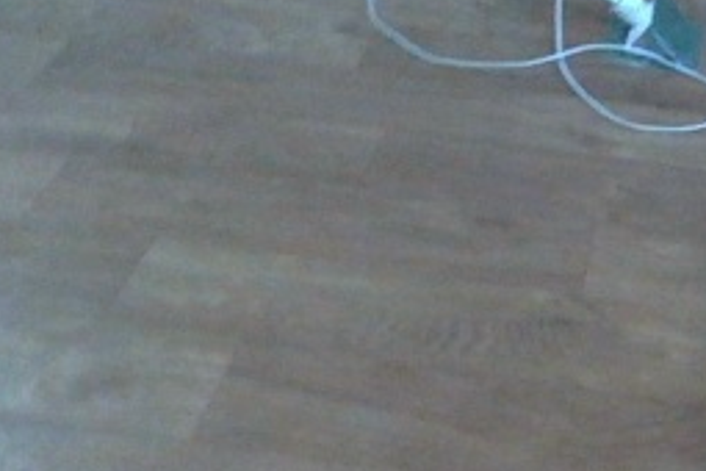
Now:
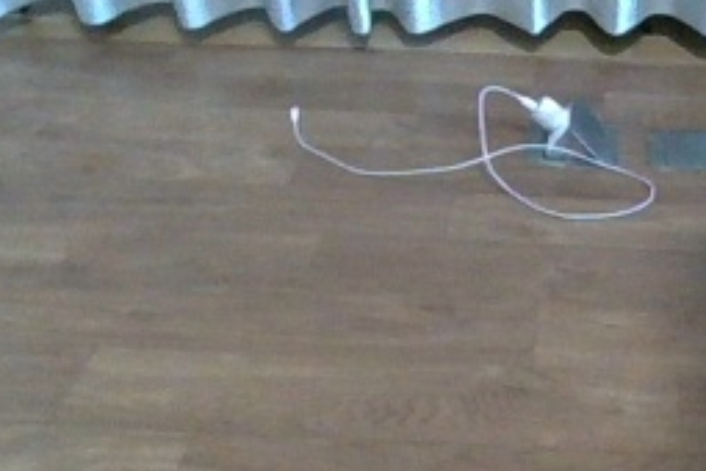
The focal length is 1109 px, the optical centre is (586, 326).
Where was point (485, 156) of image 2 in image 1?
[559, 53]
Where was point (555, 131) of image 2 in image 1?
[635, 28]
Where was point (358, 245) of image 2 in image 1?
[421, 143]
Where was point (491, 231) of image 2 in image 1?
[557, 138]
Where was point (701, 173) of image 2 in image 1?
out of view
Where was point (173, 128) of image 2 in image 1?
out of view
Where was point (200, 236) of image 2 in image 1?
[265, 120]
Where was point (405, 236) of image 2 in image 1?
[469, 137]
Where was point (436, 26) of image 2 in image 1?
out of view
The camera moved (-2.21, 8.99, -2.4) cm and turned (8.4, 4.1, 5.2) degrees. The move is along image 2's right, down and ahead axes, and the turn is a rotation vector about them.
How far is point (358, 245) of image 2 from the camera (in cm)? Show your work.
Same point in image 1: (421, 143)
Lens distortion: small
Corrected for the turn = (421, 143) rotated by (-8.4, -4.1, -5.2) degrees = (333, 325)
Parallax in y = 325 − 245 = 80 px
Pixels from centre = 325 − 326 = -1 px
Depth = (focal length × move down − pixels from centre × move ahead) / parallax = (1109 × 8.99 − (-1) × (-2.4)) / 80 = (9969.91 − 2.4) / 80 = 9967.51 / 80 = 124.6 cm
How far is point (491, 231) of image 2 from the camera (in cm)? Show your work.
Same point in image 1: (557, 138)
Lens distortion: small
Corrected for the turn = (557, 138) rotated by (-8.4, -4.1, -5.2) degrees = (469, 309)
Parallax in y = 309 − 231 = 78 px
Pixels from centre = 309 − 326 = -17 px
Depth = (focal length × move down − pixels from centre × move ahead) / parallax = (1109 × 8.99 − (-17) × (-2.4)) / 78 = (9969.91 − 40.8) / 78 = 9929.11 / 78 = 127.3 cm
